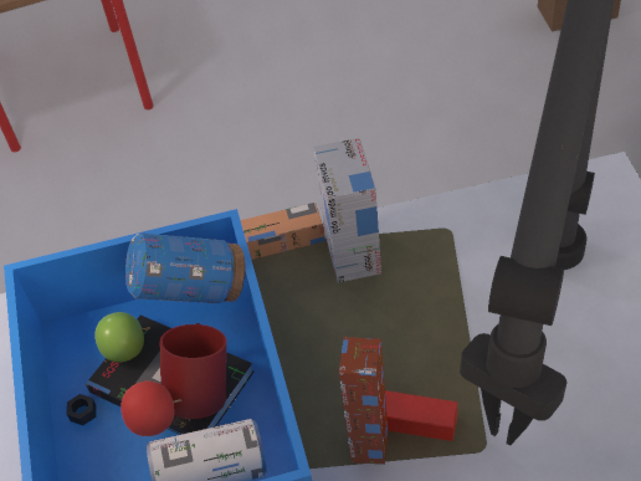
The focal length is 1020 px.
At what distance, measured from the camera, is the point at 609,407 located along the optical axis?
4.071 feet

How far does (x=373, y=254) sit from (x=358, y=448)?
28.7cm

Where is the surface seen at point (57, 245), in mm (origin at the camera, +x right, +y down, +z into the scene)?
(-667, 14, 2654)

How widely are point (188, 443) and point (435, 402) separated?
305 mm

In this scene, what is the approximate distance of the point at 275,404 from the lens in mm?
1283

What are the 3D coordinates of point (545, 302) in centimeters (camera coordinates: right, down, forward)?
(20.4, 5.6, 91.7)

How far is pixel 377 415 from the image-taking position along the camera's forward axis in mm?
1130

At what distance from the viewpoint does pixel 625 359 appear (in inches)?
50.49

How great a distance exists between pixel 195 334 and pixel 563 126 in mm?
532

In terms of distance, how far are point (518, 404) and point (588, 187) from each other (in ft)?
1.214

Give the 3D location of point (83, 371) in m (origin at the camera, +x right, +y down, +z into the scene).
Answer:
(-0.306, 0.169, 1.343)

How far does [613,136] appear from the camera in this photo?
273.3 cm

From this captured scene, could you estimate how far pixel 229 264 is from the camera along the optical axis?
126.4cm

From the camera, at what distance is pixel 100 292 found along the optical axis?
1382 millimetres

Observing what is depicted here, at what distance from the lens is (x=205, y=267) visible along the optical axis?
1.251 m

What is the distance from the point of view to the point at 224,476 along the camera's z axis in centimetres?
111.0
